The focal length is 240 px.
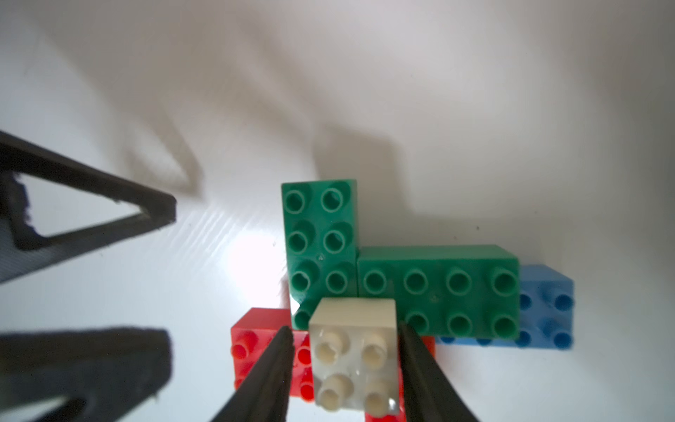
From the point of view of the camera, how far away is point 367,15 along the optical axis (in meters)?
0.121

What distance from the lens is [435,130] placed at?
12.3cm

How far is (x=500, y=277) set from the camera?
95mm

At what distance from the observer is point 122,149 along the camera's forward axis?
0.485 feet

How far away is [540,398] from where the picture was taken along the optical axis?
132 mm

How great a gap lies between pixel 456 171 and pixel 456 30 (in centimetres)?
6.5

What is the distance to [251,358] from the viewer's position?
0.128 meters

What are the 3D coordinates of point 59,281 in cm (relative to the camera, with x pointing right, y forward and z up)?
(-19.2, 16.2, -4.6)

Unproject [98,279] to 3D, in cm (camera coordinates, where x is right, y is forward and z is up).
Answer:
(-16.1, 15.9, -4.4)

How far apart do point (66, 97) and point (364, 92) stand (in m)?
0.188

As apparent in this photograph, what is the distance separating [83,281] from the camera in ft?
0.525

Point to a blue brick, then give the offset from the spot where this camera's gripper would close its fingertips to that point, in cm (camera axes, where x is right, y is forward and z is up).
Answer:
(544, 307), offset (9.3, 1.2, 0.9)

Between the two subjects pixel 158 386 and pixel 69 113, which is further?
pixel 69 113

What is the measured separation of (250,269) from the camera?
0.146 metres

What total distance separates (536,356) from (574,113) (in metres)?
0.120

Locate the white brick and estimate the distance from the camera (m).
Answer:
[352, 351], 0.082 m

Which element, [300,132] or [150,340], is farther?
[300,132]

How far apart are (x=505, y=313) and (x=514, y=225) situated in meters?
0.051

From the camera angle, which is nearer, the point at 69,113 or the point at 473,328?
the point at 473,328
